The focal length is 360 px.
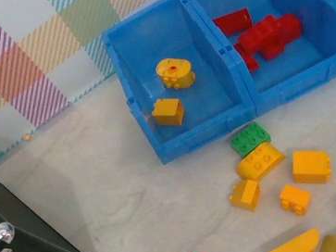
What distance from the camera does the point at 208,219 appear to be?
510 millimetres

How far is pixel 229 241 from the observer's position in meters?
0.487

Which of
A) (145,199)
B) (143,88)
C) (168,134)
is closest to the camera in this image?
(145,199)

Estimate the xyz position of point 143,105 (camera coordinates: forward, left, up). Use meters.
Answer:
(0.560, 0.039, 0.032)

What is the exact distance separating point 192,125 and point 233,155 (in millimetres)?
85

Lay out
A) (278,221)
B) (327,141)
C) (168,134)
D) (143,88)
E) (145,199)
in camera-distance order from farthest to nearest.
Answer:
(143,88), (168,134), (145,199), (327,141), (278,221)

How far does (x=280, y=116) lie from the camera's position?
55.6 cm

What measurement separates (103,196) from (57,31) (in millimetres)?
296

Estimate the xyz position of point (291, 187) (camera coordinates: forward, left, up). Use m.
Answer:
(0.466, -0.152, -0.076)

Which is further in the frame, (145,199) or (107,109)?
(107,109)

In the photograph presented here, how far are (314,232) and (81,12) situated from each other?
0.489 metres

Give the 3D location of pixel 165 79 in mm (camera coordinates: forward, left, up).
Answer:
(627, 4, 80)

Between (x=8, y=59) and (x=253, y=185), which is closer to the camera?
(x=253, y=185)

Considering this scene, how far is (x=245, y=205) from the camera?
482 mm

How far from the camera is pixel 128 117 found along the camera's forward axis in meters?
0.654

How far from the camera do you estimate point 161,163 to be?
22.81 inches

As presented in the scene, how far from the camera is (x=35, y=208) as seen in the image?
0.611 m

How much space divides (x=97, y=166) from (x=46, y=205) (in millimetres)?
110

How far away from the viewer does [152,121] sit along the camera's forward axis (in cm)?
55.9

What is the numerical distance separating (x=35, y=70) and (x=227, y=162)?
377 millimetres

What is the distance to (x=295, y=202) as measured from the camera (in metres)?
0.456

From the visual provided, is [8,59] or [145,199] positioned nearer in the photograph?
[145,199]

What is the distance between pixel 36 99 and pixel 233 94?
378 millimetres
